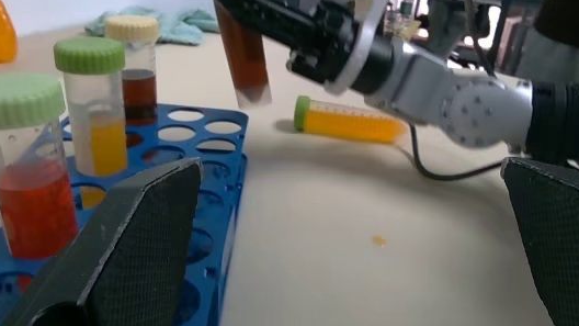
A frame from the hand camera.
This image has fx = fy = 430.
**After rotating the picture a whole turn, is the green cap at (x=12, y=100) on the left or right of the yellow tube? Format: JSON**
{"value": "left"}

**Is it wrong to say the green cap at (x=12, y=100) isn't to the right of the yellow tube? Format: JSON**
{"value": "no"}

